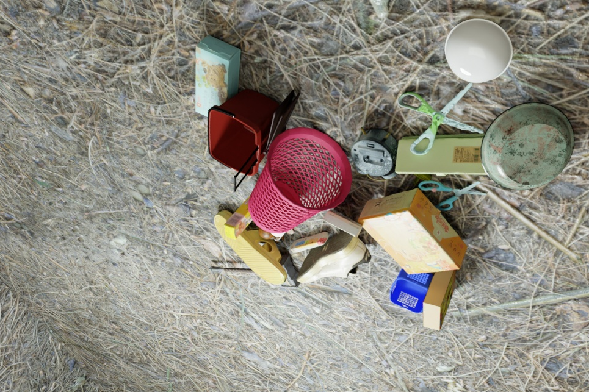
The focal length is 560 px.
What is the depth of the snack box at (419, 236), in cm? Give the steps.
Opposite edges: (382, 197), (450, 270)
Real span: about 21.4 cm
Apparent span = sqrt((450 - 382)^2 + (270 - 197)^2) = 100 px
Depth = focal length * real span / apparent span = 560 * 21.4 / 100 = 119.8 cm
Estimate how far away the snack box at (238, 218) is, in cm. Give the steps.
Opposite edges: (248, 198), (229, 237)
Real span: about 10.5 cm
Apparent span = sqrt((248 - 229)^2 + (237 - 198)^2) = 43 px
Depth = focal length * real span / apparent span = 560 * 10.5 / 43 = 136.7 cm
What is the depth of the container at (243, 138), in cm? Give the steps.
Opposite edges: (251, 89), (226, 166)
Real span: about 16.5 cm
Apparent span = sqrt((251 - 226)^2 + (166 - 89)^2) = 81 px
Depth = focal length * real span / apparent span = 560 * 16.5 / 81 = 114.1 cm
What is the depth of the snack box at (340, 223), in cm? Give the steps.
Opposite edges: (324, 214), (360, 232)
Real span: about 9.0 cm
Apparent span = sqrt((360 - 324)^2 + (232 - 214)^2) = 40 px
Depth = focal length * real span / apparent span = 560 * 9.0 / 40 = 126.0 cm
